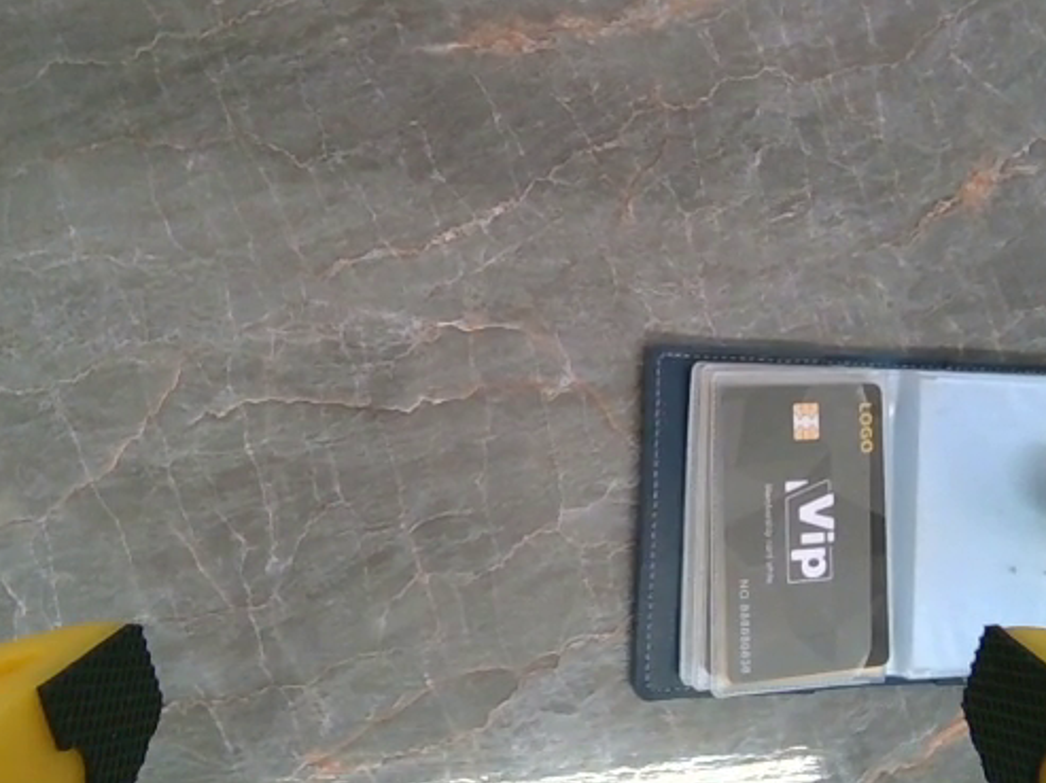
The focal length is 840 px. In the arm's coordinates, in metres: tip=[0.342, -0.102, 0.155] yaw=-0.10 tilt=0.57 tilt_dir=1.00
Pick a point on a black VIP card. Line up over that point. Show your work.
Black VIP card: pixel (800, 525)
Spot straight below the gripper: (422, 506)
Gap right in the picture ≈ 0.109 m
Gap up in the picture ≈ -0.009 m
Picture right, in the arm's axes = (cos(yaw), sin(yaw)) = (cos(-0.10), sin(-0.10)) = (0.995, -0.100)
Picture up, in the arm's axes = (-sin(yaw), cos(yaw)) = (0.100, 0.995)
Move = gap right × picture right + gap up × picture up = 0.109 × (0.995, -0.100) + (-0.009) × (0.100, 0.995) = (0.108, -0.020) m
Target = tip + move = (0.342, -0.102) + (0.108, -0.020) = (0.450, -0.122) m
Length of the move = √(0.108² + (-0.020)²) = 0.110 m
Lined up before the move (within 0.02 m)? 0.110 ≥ 0.02, so no
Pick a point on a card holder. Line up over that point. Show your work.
Card holder: pixel (996, 484)
Spot straight below the gripper: (422, 506)
Gap right in the picture ≈ 0.179 m
Gap up in the picture ≈ 0.000 m
Picture right, in the arm's axes = (cos(yaw), sin(yaw)) = (cos(-0.10), sin(-0.10)) = (0.995, -0.100)
Picture up, in the arm's axes = (-sin(yaw), cos(yaw)) = (0.100, 0.995)
Move = gap right × picture right + gap up × picture up = 0.179 × (0.995, -0.100) + 0.000 × (0.100, 0.995) = (0.178, -0.018) m
Target = tip + move = (0.342, -0.102) + (0.178, -0.018) = (0.520, -0.120) m
Length of the move = √(0.178² + (-0.018)²) = 0.179 m
Lined up before the move (within 0.02 m)? 0.179 ≥ 0.02, so no
